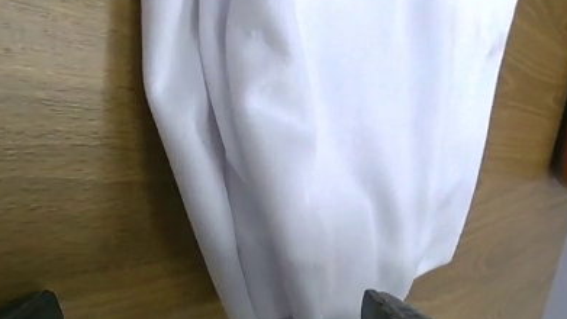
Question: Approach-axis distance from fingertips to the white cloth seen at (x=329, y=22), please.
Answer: 8.9 cm

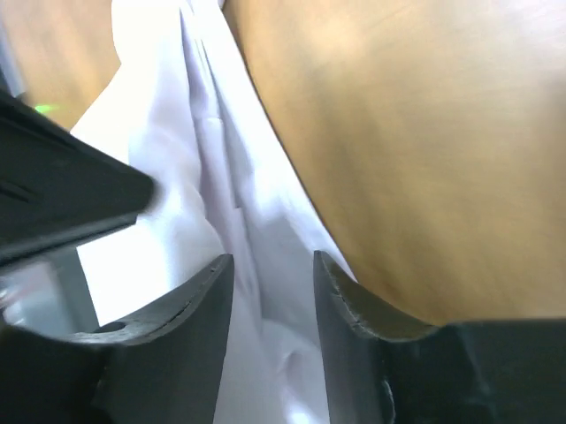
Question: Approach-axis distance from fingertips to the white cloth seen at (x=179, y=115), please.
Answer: 5.8 cm

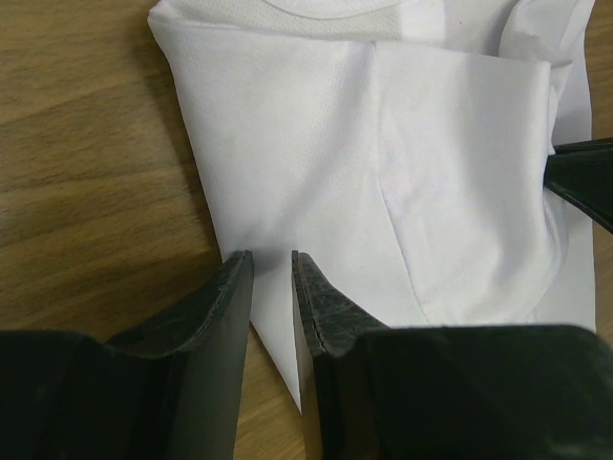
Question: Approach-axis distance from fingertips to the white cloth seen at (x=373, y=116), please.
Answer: 5.2 cm

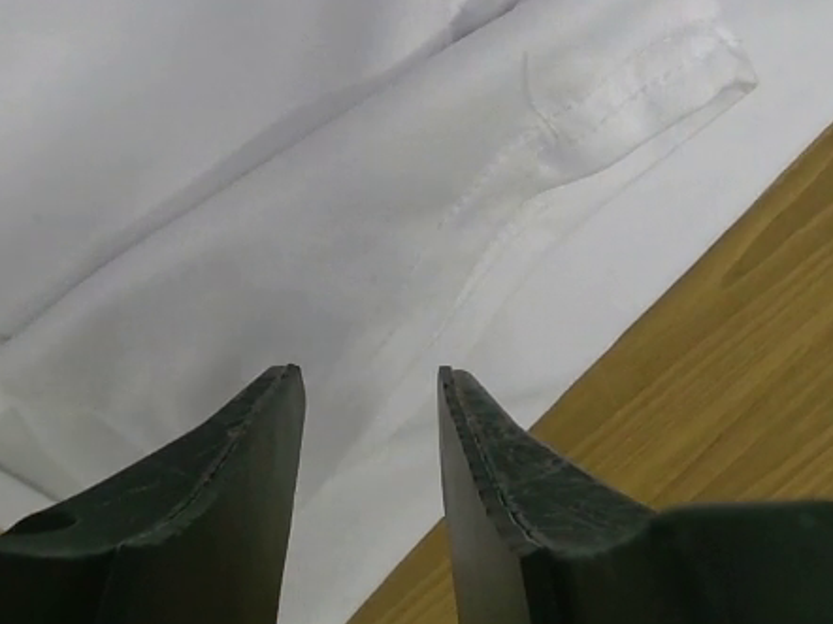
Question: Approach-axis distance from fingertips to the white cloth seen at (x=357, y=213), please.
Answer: 3.6 cm

